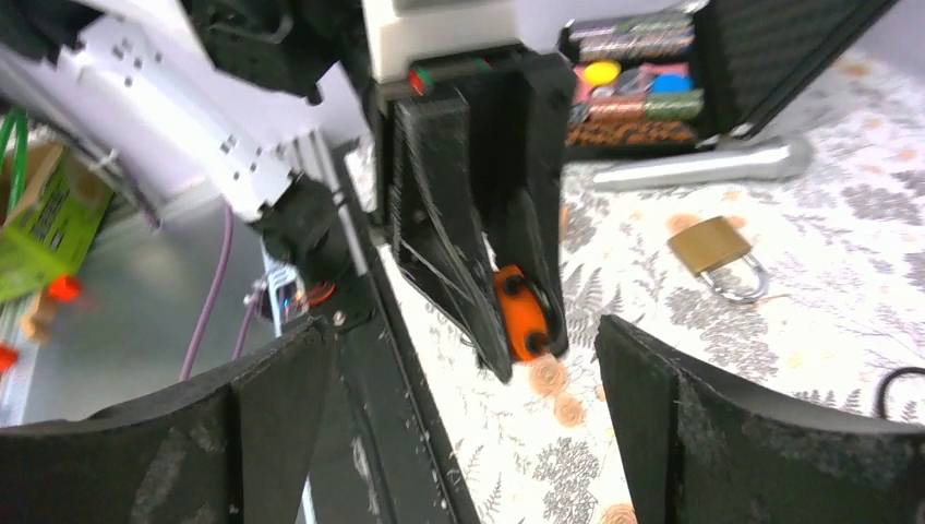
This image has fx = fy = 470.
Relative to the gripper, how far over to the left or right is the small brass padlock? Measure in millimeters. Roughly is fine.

255 millimeters right

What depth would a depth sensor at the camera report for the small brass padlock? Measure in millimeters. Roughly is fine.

roughly 496 millimeters

